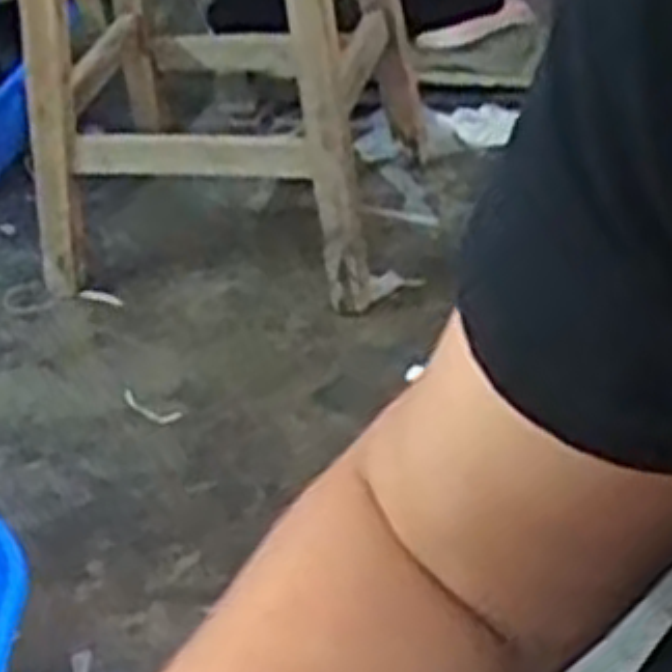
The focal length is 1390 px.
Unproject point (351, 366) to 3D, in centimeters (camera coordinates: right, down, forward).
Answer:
(1.7, 3.3, 150.0)

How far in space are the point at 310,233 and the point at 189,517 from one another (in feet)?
1.668

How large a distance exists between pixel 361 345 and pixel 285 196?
0.376 meters

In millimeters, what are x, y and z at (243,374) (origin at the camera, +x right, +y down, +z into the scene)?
(-101, 43, 1526)

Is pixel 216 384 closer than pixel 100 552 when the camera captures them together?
No

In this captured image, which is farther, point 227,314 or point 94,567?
point 227,314

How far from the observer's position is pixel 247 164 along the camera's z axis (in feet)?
5.199

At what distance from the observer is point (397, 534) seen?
38.2cm

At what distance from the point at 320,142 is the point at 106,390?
0.357 m

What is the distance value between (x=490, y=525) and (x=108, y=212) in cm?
151.5

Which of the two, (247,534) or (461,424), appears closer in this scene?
(461,424)

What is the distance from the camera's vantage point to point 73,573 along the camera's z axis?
1279mm

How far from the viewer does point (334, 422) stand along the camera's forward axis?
146.6 cm

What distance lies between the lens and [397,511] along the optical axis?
0.383 meters

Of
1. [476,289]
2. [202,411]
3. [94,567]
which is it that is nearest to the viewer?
[476,289]

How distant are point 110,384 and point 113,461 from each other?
134 mm

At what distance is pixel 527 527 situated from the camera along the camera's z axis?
0.349 meters

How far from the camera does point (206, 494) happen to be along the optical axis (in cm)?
136.4

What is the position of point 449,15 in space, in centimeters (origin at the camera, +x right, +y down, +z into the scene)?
(16.0, -45.0, 201.0)

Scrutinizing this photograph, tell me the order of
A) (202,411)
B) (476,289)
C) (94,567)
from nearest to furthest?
(476,289)
(94,567)
(202,411)

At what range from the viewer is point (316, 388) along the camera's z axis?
149.2 cm

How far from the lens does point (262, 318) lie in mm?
1598

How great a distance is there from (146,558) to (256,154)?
19.63 inches
